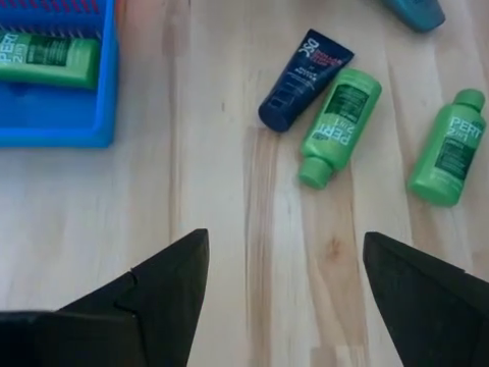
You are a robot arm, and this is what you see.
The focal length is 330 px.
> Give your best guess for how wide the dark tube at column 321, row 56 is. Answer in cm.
3.3 centimeters
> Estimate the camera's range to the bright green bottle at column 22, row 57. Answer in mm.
239 millimeters
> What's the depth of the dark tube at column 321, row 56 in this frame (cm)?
27.3 centimeters
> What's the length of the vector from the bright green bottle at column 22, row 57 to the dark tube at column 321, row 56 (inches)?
9.0 inches
